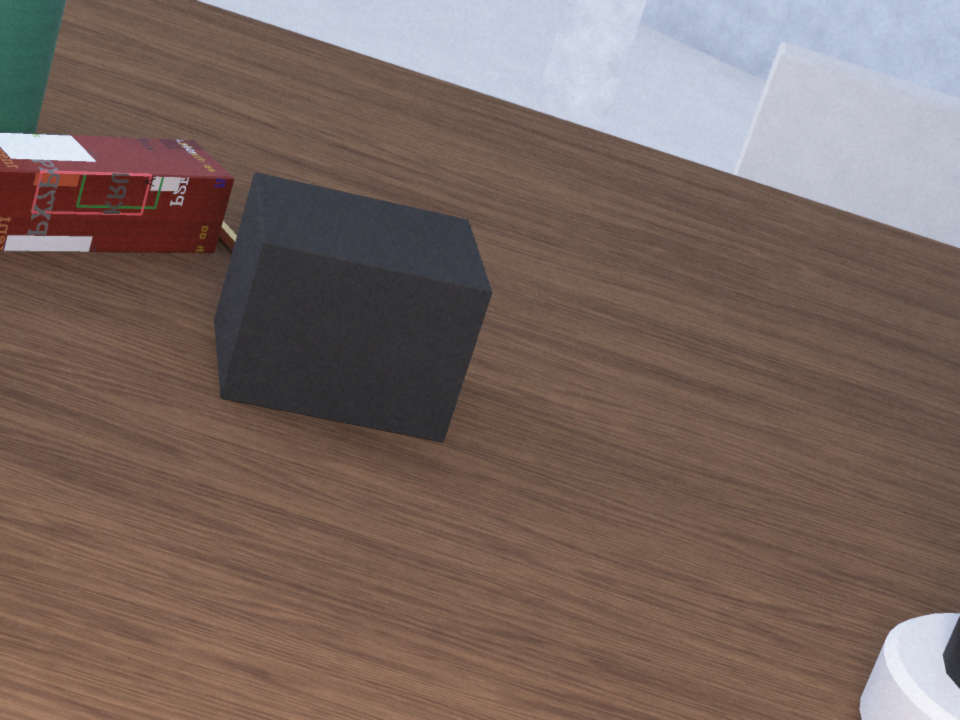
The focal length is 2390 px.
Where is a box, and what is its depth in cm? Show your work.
Pixel: (349, 308)
Edges: (327, 419), (376, 199)
Apparent size = √((376 − 327)² + (419 − 199)²) = 225 px
True size ≈ 10.4 cm
Distance from the camera = focal length × true size / apparent size = 2390 × 10.4 / 225 = 110.5 cm
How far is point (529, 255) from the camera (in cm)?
127.6
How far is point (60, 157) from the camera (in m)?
1.099
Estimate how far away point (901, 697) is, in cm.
90.2
